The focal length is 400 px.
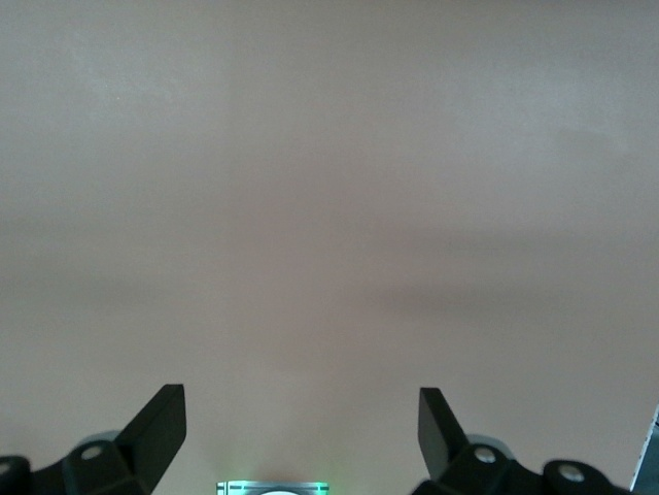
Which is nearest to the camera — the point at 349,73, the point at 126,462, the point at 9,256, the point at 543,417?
the point at 126,462

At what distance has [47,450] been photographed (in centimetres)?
65.0

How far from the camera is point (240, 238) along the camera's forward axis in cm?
57.7

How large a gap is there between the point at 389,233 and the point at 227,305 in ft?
0.877

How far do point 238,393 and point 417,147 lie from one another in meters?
0.471

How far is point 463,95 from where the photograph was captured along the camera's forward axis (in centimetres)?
54.6

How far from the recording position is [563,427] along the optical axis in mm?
697

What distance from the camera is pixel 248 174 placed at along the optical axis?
1.822ft

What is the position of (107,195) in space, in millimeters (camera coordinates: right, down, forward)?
(-313, -75, 552)

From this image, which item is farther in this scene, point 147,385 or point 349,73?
point 147,385

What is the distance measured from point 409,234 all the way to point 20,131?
55.0cm

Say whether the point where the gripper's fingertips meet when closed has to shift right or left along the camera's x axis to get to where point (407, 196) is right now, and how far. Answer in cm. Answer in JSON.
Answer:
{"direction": "right", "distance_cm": 11.9}

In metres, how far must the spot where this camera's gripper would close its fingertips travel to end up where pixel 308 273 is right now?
0.434

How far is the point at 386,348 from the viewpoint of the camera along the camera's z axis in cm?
63.7

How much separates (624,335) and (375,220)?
18.47 inches

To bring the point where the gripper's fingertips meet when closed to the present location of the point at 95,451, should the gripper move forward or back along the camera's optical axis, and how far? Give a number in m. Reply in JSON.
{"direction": "back", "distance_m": 0.061}

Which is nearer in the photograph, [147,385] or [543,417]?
[147,385]

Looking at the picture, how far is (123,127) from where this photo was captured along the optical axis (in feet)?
1.741

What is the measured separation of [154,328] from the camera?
60.6 centimetres

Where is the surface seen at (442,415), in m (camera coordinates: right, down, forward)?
(0.034, 0.052, 0.124)

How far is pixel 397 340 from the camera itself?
635 mm

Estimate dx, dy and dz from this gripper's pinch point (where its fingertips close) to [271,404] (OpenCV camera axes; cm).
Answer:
(-8.9, 19.5, 48.8)

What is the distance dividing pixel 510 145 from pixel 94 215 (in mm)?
599

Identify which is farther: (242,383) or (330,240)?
(242,383)

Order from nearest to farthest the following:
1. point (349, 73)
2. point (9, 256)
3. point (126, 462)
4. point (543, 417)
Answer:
point (126, 462) → point (349, 73) → point (9, 256) → point (543, 417)

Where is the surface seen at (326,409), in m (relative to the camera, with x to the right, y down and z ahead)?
(-0.009, 0.267, 0.660)

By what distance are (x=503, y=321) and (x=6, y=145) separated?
29.96 inches
